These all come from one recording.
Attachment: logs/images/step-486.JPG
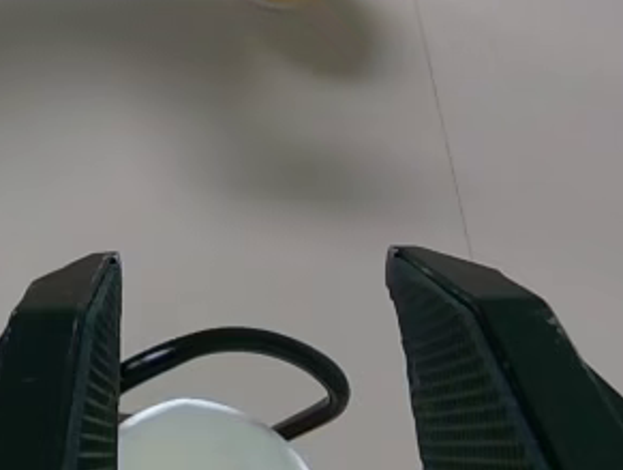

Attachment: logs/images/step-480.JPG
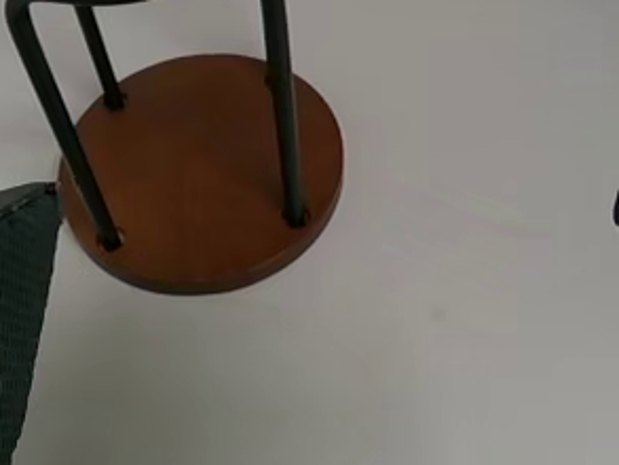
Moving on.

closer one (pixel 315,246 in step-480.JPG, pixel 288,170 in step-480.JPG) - Pixel 288,170 in step-480.JPG
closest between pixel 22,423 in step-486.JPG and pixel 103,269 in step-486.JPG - Pixel 22,423 in step-486.JPG
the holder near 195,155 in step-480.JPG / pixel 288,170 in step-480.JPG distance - 59 millimetres
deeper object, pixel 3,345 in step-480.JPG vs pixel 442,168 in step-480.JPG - Pixel 442,168 in step-480.JPG
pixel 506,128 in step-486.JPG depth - 472 millimetres
